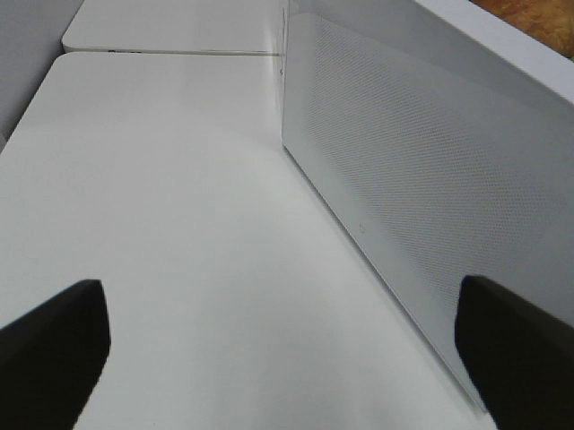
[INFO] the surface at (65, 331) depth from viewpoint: 4 in.
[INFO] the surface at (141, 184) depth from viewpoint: 20 in.
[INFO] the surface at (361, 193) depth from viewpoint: 16 in.
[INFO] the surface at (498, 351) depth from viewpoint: 4 in.
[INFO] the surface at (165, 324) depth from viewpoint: 15 in.
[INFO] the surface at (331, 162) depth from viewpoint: 17 in.
